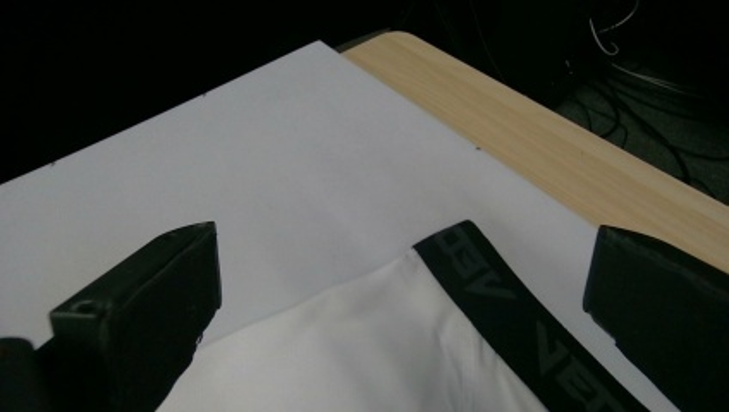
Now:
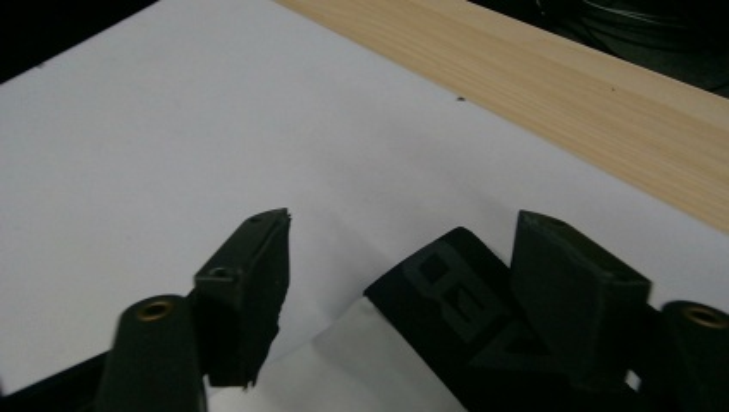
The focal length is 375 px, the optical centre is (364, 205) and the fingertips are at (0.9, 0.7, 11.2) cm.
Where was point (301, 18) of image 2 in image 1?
[376, 80]
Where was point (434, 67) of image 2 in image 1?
[463, 124]
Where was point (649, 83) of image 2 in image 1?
[608, 152]
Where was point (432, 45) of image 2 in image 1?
[463, 108]
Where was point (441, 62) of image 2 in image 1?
[468, 121]
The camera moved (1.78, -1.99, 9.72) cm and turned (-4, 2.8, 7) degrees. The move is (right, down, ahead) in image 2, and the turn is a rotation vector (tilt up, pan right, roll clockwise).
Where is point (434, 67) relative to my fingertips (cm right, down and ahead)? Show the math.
In image 1: (463, 124)
Lens distortion: small
With the camera's turn undone = (463, 124) rotated by (4, -2.8, -7) degrees = (433, 87)
Parallax in y = 87 - 67 = 20 px
Pixels from centre = 87 - 205 = -118 px
Depth = (focal length × move down - pixels from centre × move ahead) / parallax = (375 × (-1.99) - (-118) × 9.72) / 20 = (-746.25 - (-1146.96)) / 20 = 400.71 / 20 = 20.0 cm
Right of the camera = (x - centre x) × depth / focal length = (434 - 364) × 20.0 / 375 = 3.7 cm
Down from the camera = (y - centre y) × depth / focal length = (67 - 205) × 20.0 / 375 = -7.4 cm
Offset = (right, down, depth) - fingertips = (3.7, -7.4, 20.0) - (0.9, 0.7, 11.2) = (2.8, -8.1, 8.8) cm
Is that point where the fingertips would close? no
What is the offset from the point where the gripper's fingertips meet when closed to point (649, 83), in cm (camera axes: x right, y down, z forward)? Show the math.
In image 1: (608, 152)
Lens distortion: small
With the camera's turn undone = (608, 152) rotated by (4, -2.8, -7) degrees = (576, 99)
Parallax in x = 576 - 649 = -73 px
Pixels from centre = 576 - 364 = 212 px
Depth = (focal length × move right - pixels from centre × move ahead) / parallax = (375 × 1.78 - 212 × 9.72) / (-73) = (667.5 - 2060.64) / (-73) = -1393.14 / (-73) = 19.1 cm
Right of the camera ≈ 14.7 cm
Down from the camera ≈ -6.3 cm
Offset = (right, down, depth) - fingertips = (14.7, -6.3, 19.1) - (0.9, 0.7, 11.2) = (13.8, -7.0, 7.9) cm
Is that point where the fingertips would close? no
